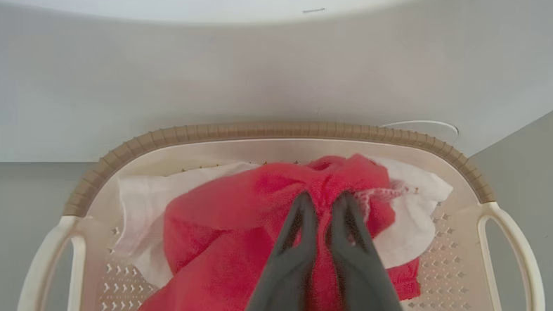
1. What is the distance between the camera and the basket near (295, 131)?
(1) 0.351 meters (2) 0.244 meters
2
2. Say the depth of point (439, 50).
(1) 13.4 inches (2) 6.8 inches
2
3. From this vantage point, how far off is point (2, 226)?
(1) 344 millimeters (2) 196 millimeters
1
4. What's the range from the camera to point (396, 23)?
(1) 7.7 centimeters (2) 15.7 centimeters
2
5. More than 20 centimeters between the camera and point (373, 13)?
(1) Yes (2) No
2
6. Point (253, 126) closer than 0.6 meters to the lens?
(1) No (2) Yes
2
